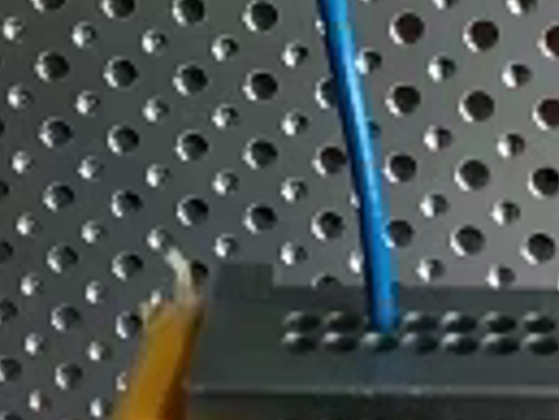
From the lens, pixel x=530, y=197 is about 14.0 inches away.
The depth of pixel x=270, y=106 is 14.2 inches.
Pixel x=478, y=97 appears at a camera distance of 13.8 inches.
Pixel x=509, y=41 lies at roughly 13.3 inches from the camera.
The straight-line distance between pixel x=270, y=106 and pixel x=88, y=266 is 3.1 inches.
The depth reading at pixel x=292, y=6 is 13.7 inches.
